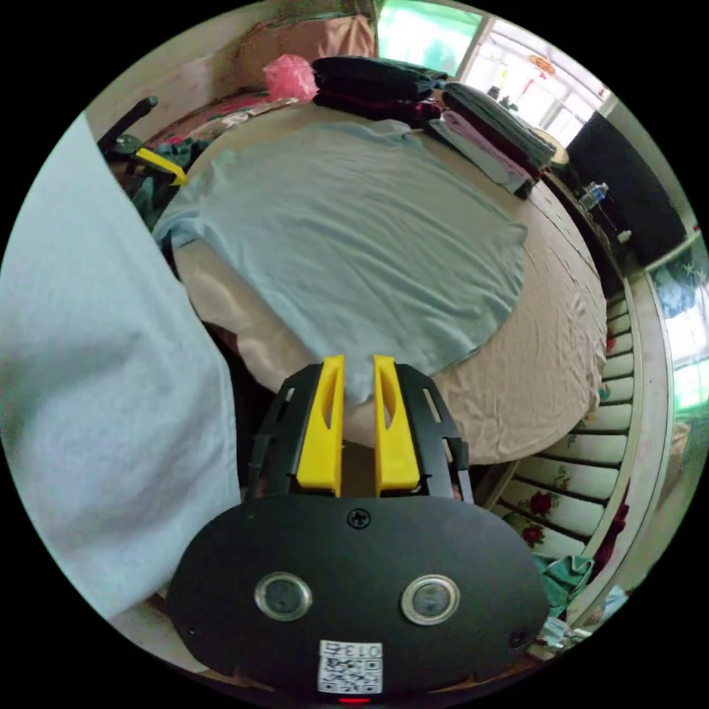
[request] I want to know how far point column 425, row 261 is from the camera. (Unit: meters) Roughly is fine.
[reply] Around 0.24 m
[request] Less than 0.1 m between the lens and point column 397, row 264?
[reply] No
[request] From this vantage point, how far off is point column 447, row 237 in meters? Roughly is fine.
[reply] Around 0.26 m
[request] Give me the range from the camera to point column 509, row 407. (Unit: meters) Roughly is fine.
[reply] Around 0.22 m
